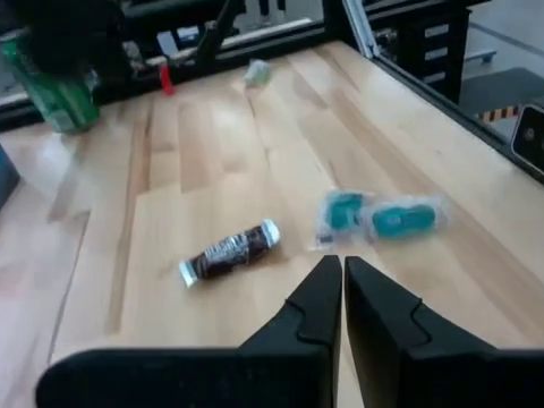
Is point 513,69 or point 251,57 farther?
point 513,69

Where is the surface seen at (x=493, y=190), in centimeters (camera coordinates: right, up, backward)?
(16.8, 1.0, -26.2)

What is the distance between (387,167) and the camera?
0.31 metres

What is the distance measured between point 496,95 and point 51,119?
213.0 cm

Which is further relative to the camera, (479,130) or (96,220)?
(96,220)

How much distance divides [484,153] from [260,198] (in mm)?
197

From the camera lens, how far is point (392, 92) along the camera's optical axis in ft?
1.37

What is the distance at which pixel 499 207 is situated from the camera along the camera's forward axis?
0.25 m

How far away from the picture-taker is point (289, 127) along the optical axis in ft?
1.33

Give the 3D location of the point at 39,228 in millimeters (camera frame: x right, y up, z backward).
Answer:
(-215, -23, -362)

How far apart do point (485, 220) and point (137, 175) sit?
0.33 metres

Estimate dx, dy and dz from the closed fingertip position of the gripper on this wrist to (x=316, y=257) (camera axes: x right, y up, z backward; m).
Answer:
(0.010, -0.017, -0.147)

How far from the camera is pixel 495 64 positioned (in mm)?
2208

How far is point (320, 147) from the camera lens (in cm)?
36.2

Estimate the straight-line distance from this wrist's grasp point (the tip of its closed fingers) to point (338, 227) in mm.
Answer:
161

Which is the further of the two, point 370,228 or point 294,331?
point 370,228

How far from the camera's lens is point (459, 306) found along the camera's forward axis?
0.20 metres

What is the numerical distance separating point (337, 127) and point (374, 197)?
0.12 metres

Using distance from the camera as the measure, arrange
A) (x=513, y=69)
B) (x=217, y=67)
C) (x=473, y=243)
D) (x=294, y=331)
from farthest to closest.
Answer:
(x=513, y=69)
(x=217, y=67)
(x=473, y=243)
(x=294, y=331)

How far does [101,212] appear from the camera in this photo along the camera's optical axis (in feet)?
1.18

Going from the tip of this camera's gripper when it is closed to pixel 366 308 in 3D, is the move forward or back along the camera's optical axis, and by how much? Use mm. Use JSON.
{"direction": "back", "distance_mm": 32}

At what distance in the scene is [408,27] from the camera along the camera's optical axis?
59.9 centimetres

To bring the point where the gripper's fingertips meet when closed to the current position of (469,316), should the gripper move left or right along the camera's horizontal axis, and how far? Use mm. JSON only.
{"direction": "right", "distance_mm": 89}

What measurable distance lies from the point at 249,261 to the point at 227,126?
223 millimetres

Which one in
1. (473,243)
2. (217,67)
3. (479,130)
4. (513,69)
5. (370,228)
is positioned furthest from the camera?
(513,69)

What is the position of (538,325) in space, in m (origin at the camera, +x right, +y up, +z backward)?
(0.142, -0.065, -0.181)

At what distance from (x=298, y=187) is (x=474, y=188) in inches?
5.60
